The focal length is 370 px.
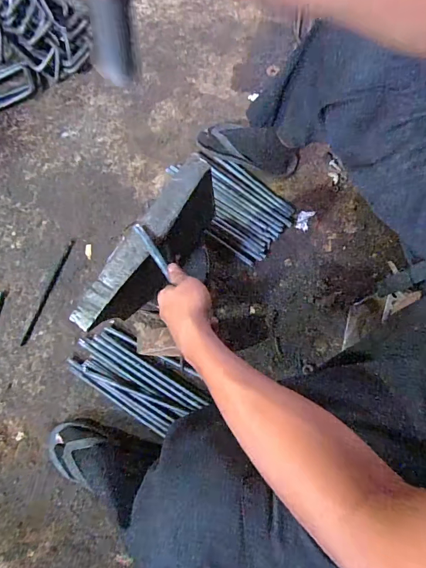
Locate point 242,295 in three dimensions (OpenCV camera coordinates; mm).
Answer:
(70, 27, 887)

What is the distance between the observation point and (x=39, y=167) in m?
1.04

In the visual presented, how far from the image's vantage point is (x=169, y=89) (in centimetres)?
109.3

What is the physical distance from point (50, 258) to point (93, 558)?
0.66m

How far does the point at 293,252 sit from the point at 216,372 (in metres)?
0.62

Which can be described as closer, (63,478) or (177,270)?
(177,270)

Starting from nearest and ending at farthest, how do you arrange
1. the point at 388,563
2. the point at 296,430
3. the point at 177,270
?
the point at 388,563, the point at 296,430, the point at 177,270

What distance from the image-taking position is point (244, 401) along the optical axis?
0.32m

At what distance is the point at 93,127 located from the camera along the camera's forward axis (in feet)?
3.52

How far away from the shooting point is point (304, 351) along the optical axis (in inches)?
33.17

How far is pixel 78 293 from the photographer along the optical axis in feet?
2.97

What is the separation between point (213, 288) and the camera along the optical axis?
884 millimetres

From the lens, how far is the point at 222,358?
365 millimetres

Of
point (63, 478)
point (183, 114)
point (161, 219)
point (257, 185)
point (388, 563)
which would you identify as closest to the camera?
point (388, 563)

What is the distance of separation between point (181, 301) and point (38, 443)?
603 mm

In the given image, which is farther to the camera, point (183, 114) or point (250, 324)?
point (183, 114)

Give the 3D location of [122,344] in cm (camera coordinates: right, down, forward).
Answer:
(-20.3, 13.6, 84.2)

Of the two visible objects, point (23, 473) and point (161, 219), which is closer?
point (161, 219)

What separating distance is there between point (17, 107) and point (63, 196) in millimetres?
353

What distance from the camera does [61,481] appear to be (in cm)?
77.6

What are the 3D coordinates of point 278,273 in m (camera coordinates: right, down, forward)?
(0.158, -0.025, 0.899)

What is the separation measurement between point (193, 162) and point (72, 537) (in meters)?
0.75

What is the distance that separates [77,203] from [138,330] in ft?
1.28
